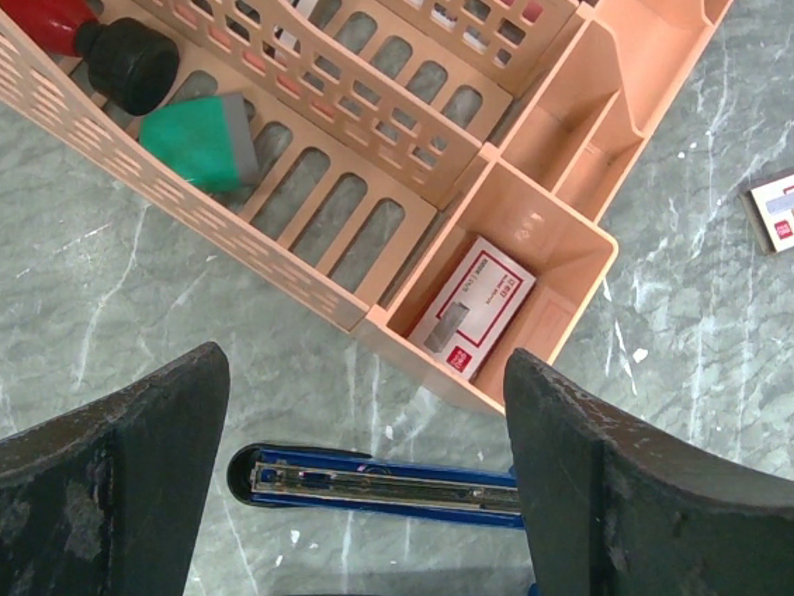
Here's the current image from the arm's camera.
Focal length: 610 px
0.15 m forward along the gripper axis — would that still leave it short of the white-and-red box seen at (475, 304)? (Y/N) N
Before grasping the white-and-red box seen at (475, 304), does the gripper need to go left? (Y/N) N
